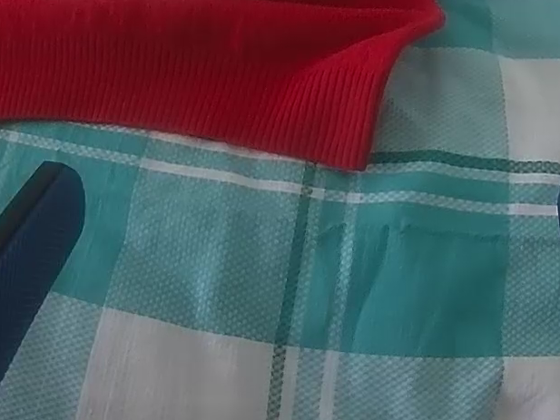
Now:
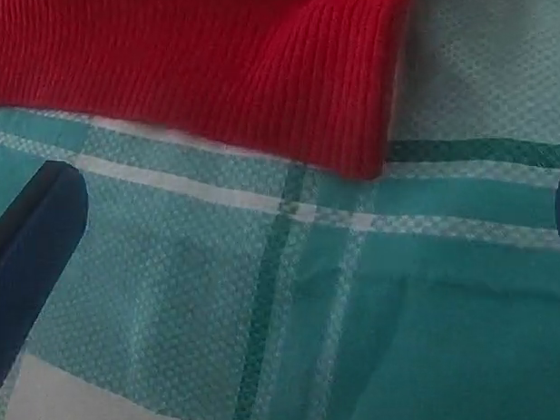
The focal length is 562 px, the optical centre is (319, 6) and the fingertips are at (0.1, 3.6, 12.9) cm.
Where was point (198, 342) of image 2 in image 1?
[251, 281]
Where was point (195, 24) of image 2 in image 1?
[232, 74]
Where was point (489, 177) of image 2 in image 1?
[429, 170]
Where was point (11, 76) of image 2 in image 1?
[66, 98]
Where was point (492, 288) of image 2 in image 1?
[436, 231]
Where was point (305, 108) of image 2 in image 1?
[317, 131]
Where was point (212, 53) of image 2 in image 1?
[245, 94]
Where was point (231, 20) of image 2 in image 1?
[258, 74]
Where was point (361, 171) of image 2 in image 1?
[355, 168]
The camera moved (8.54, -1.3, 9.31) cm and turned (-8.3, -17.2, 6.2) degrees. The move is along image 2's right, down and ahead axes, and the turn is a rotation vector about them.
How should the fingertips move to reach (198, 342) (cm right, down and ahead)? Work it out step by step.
Match in image 1: (251, 281)
Lens distortion: large, but it mostly cancels out here
Without the rotation = (251, 281) rotated by (8.3, 17.2, -6.2) degrees = (445, 186)
Parallax in x = 445 - 198 = 247 px
Pixels from centre = 445 - 319 = 126 px
Depth = (focal length · move right - pixels from centre · move ahead) / parallax = (562 · 8.54 - 126 · 9.31) / 247 = (4799.48 - 1173.06) / 247 = 3626.42 / 247 = 14.7 cm
Right of the camera ≈ -3.7 cm
Down from the camera ≈ 10.3 cm
Offset = (right, down, depth) - fingertips = (-3.7, 10.3, 14.7) - (0.1, 3.6, 12.9) = (-3.8, 6.7, 1.8) cm
Between the fingers? no
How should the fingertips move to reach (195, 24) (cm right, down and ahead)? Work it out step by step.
Match in image 1: (232, 74)
Lens distortion: small
Without the rotation = (232, 74) rotated by (8.3, 17.2, -6.2) degrees = (405, -8)
Parallax in x = 405 - 195 = 210 px
Pixels from centre = 405 - 319 = 86 px
Depth = (focal length · move right - pixels from centre · move ahead) / parallax = (562 · 8.54 - 86 · 9.31) / 210 = (4799.48 - 800.66) / 210 = 3998.82 / 210 = 19.0 cm
Right of the camera = (x - centre x) · depth / focal length = (195 - 319) · 19.0 / 562 = -4.2 cm
Down from the camera = (y - centre y) · depth / focal length = (24 - 6) · 19.0 / 562 = 0.6 cm
Offset = (right, down, depth) - fingertips = (-4.2, 0.6, 19.0) - (0.1, 3.6, 12.9) = (-4.3, -3.0, 6.1) cm
Between the fingers? no
